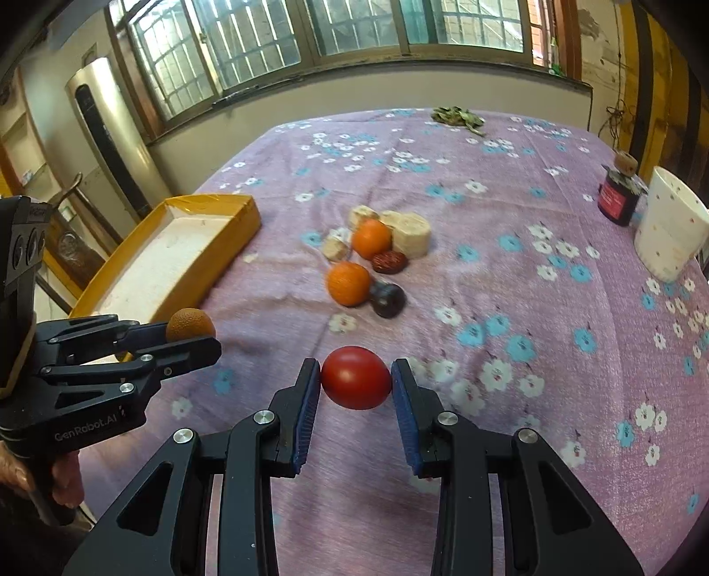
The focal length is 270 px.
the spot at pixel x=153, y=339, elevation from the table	2.9 in
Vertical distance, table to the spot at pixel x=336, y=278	1.0 in
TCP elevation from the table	2.0 in
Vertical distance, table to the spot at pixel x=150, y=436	0.0 in
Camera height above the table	6.8 in
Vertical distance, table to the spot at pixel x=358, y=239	0.8 in
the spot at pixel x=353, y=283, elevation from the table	0.9 in
